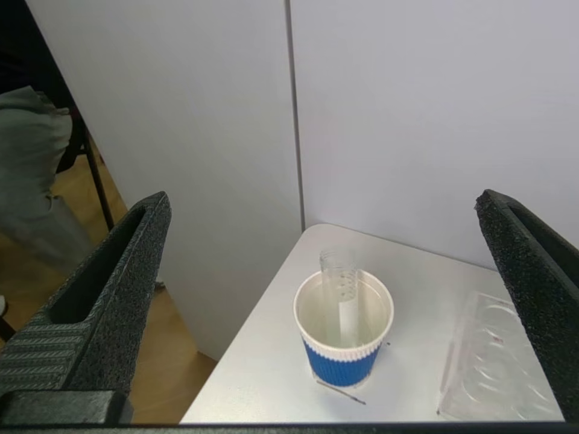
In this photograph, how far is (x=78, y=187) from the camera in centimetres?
210.4

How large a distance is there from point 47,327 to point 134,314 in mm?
22

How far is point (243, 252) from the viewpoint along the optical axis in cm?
71.3

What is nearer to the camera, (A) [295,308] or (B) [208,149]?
(A) [295,308]

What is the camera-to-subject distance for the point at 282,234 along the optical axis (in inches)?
23.94

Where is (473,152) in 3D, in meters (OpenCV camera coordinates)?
(0.174, -0.061, 0.363)

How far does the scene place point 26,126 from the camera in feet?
3.70

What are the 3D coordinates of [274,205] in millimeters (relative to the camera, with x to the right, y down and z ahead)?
(-22, -17, 572)

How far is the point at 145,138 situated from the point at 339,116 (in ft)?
1.20

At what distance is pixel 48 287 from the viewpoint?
1568 millimetres

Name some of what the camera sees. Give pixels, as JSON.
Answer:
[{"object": "empty clear tube", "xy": [342, 289]}]

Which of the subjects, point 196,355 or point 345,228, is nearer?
point 345,228

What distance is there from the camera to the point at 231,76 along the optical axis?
1.478ft

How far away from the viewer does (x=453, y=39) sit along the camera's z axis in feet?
1.01

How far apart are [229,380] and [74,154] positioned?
1.30 metres

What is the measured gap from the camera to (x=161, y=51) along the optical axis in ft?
1.58

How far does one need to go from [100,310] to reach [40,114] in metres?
1.36

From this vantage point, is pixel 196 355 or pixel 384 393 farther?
pixel 196 355
